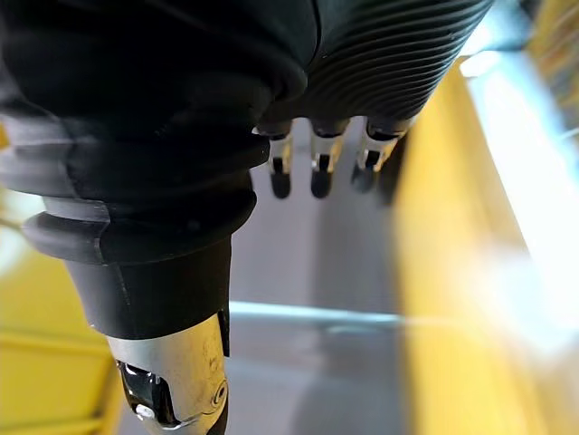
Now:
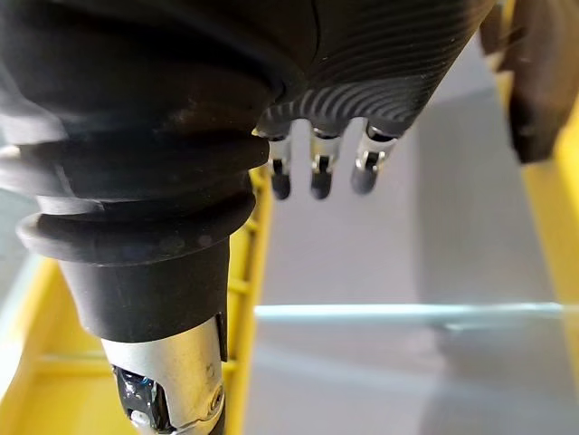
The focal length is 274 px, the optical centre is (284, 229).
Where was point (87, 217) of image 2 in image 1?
on the gripper
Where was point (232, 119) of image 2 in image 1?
on the gripper
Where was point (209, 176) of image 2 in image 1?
on the gripper
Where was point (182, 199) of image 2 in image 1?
on the gripper
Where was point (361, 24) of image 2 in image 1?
on the gripper
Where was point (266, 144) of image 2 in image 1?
on the gripper
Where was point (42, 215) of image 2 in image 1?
on the gripper
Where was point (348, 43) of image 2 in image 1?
on the gripper
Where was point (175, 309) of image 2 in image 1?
on the gripper
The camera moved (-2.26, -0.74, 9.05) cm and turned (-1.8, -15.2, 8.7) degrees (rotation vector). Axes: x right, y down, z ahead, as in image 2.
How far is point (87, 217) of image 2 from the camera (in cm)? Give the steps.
Same point in image 1: it moves with the camera, so can't triangulate
Depth ≈ 5.7 cm
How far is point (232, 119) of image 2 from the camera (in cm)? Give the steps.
Same point in image 1: it moves with the camera, so can't triangulate
Depth ≈ 6.1 cm
